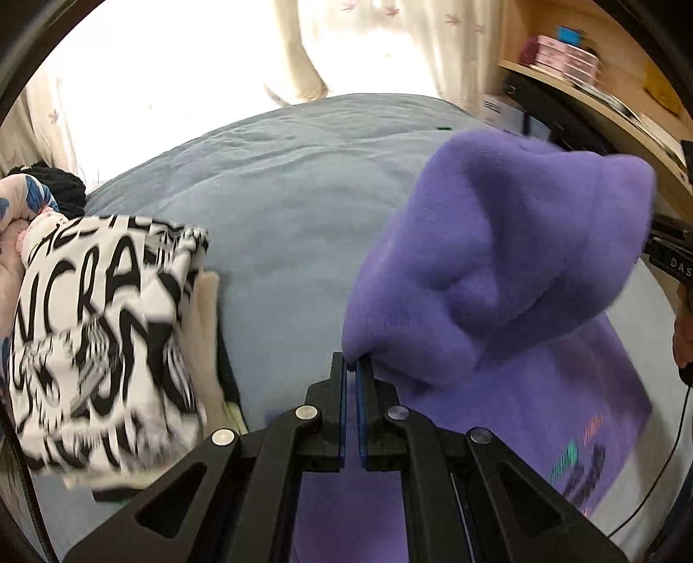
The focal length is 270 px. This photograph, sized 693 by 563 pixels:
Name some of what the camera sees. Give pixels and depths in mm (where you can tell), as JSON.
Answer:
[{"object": "folded black-and-white printed garment", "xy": [99, 338]}, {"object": "bed", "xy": [281, 225], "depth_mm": 380}, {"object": "wooden shelf", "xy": [615, 124]}, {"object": "purple fleece sweatshirt", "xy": [498, 260]}]

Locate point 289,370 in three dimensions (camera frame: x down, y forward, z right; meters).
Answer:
(0.081, 0.266, -0.059)

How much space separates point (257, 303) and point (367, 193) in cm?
25.1

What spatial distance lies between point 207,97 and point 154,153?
0.264m

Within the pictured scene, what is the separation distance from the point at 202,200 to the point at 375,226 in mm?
339

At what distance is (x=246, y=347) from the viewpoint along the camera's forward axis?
283 millimetres

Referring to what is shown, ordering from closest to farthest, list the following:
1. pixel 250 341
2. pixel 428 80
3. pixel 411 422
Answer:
pixel 411 422
pixel 250 341
pixel 428 80

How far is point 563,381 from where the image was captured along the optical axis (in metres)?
0.213

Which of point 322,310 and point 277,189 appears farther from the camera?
point 277,189

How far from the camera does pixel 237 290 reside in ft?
1.062

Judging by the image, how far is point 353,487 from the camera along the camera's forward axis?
0.592 ft

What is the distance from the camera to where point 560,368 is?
0.722ft

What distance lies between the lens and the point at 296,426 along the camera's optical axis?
7.2 centimetres

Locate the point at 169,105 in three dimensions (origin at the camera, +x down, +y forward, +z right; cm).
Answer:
(-61.1, 55.5, -56.8)

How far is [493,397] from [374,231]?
262 millimetres

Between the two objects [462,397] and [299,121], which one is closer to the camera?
[462,397]

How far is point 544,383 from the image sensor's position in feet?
0.706

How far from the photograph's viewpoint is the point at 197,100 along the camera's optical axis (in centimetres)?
59.6
